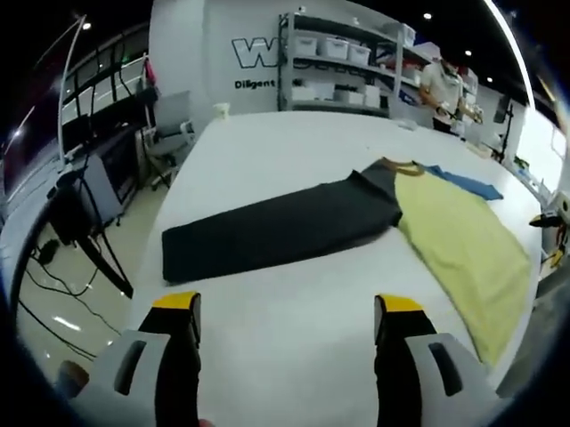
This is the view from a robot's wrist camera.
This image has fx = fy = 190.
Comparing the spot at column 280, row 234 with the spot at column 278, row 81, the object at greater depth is the spot at column 278, row 81.
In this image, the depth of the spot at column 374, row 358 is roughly 10.7 centimetres.
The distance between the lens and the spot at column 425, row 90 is 110.4 centimetres.
